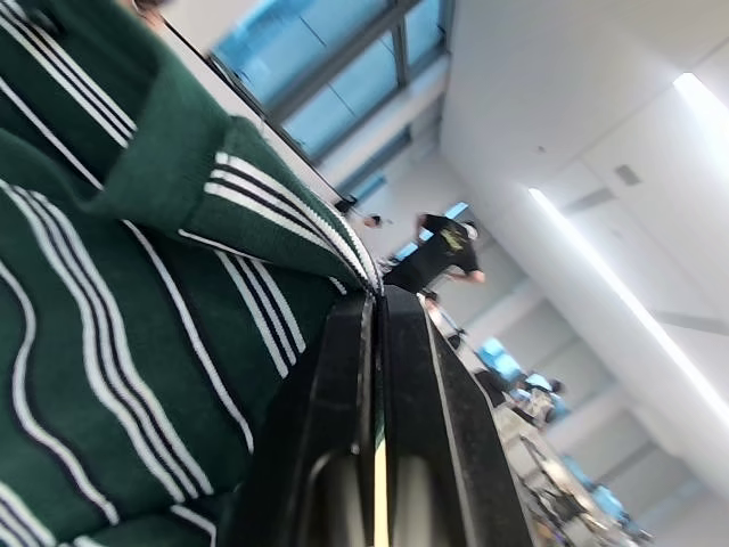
- From where the camera sits, does the surface at 250,290 lie nearer than the surface at 457,383?
- nope
- What is the distance between the camera and the surface at 329,383? Answer in centimetres. Round it.
- ~6 cm
- How far from the camera would you say the surface at 444,388 is? Answer in centimetres. Round it.
- ~6 cm
- What's the distance from my viewpoint to the surface at 404,369? Answer in centimetres. Round it.
- ~6 cm
- Please report the distance between the lens and the surface at 156,259. Answer in centimetres. Round it.
- ~10 cm
- Compute the depth of the surface at 296,245 in camera coordinates. Answer in centimetres. Round it.
- ~9 cm
